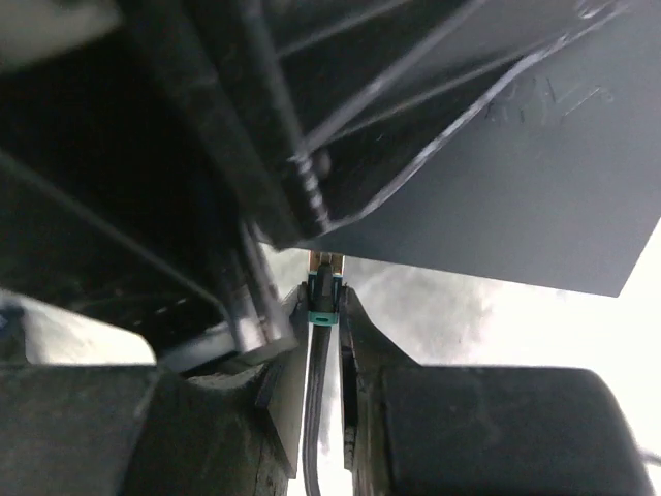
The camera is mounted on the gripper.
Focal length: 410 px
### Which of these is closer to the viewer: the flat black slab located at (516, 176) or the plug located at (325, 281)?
flat black slab

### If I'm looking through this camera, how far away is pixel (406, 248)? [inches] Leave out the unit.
5.0

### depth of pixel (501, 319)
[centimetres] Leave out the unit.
15.5

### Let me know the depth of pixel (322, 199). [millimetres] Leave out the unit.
65

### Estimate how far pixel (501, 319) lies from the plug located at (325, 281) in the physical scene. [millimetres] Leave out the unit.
70

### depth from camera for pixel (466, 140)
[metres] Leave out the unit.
0.110

